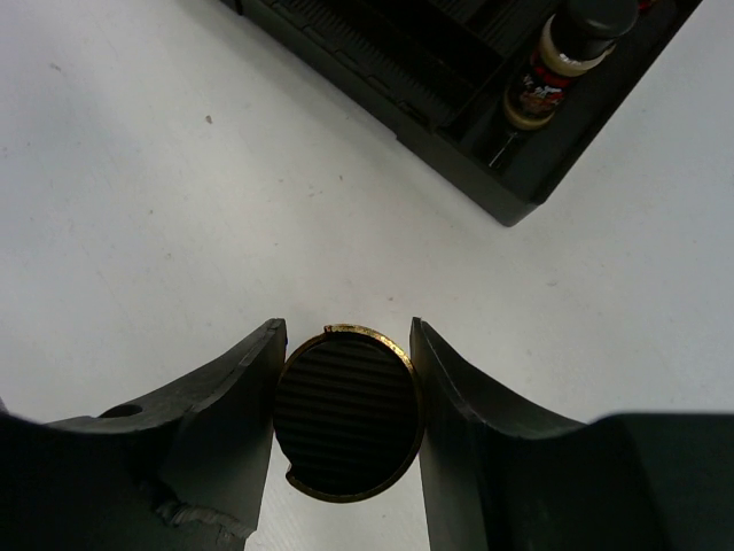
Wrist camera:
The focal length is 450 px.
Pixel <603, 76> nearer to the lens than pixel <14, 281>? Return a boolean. False
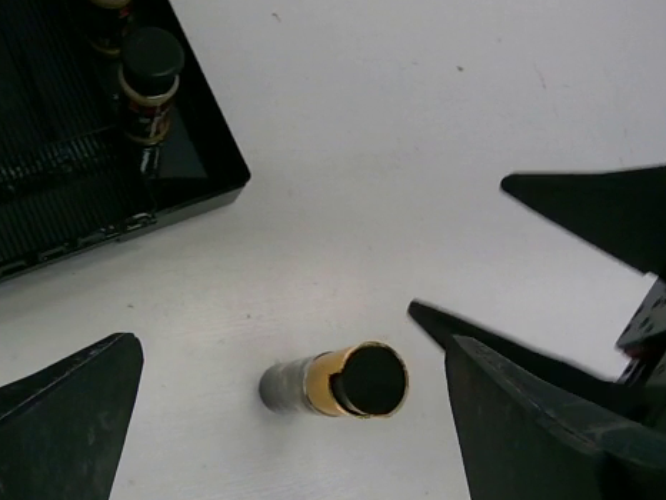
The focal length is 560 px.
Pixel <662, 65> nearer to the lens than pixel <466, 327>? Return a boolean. False
